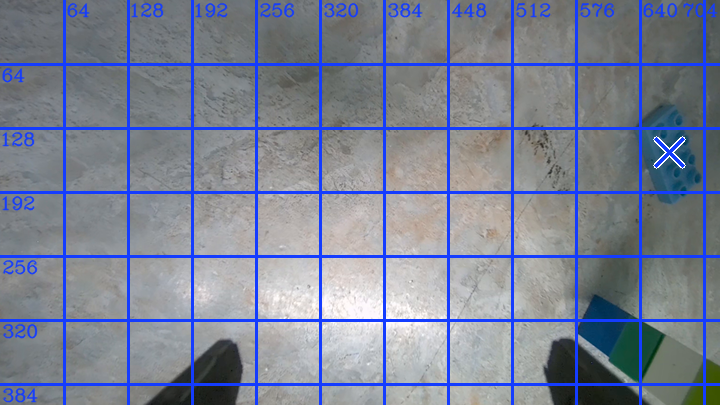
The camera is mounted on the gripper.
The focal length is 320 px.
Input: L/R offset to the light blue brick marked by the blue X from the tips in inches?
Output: About 8.0 inches to the right.
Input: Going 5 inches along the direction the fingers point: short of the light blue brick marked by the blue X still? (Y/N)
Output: Y
